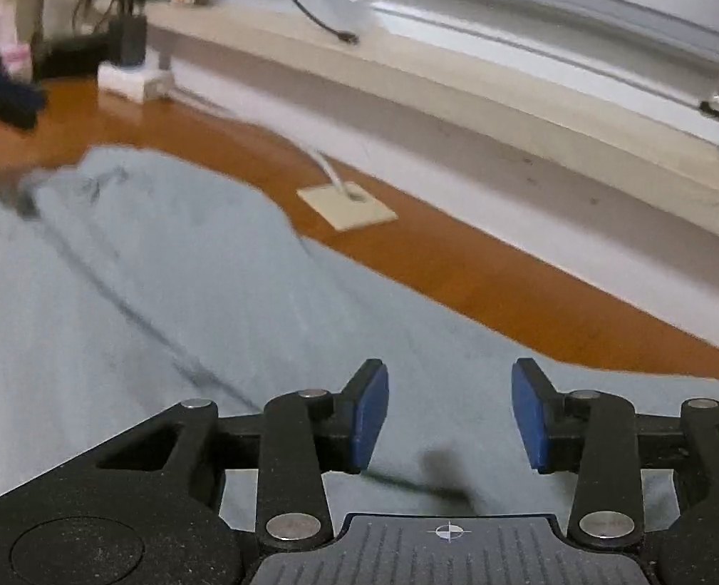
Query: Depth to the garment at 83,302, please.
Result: 271 mm.
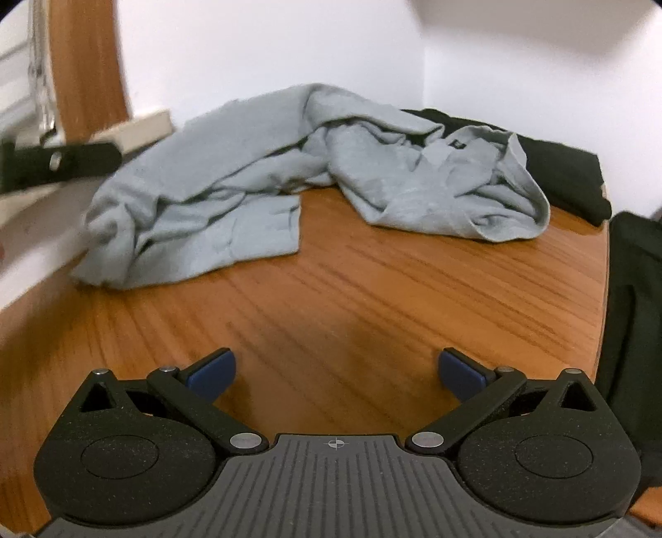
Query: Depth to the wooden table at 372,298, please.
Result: 191 mm.
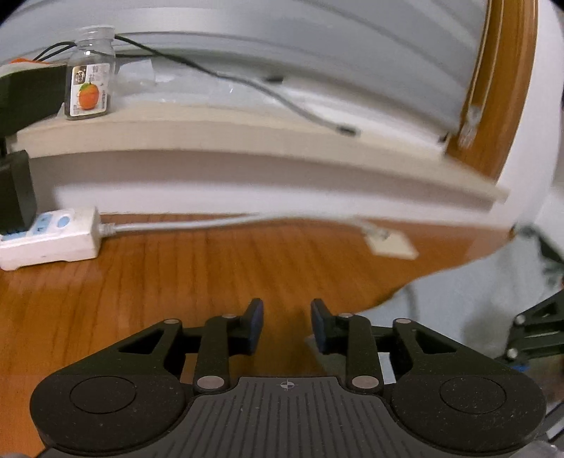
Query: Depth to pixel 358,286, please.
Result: 226 mm.
